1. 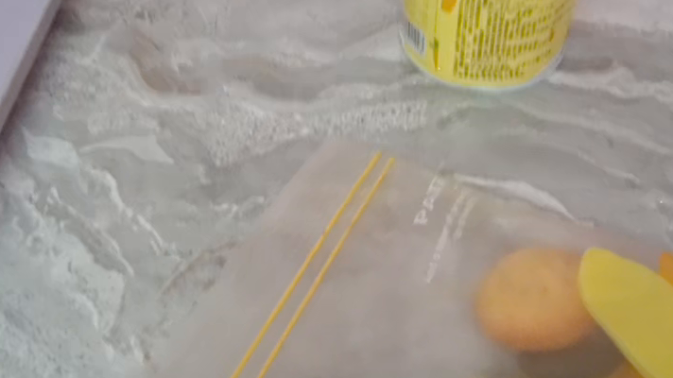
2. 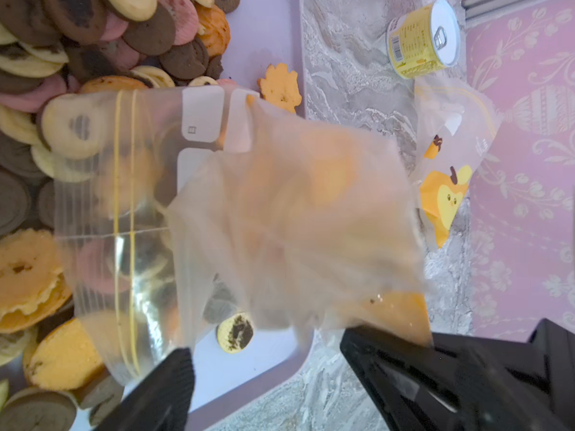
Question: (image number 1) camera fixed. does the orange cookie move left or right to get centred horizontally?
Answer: left

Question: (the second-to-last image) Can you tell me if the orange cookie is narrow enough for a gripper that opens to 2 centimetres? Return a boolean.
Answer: false

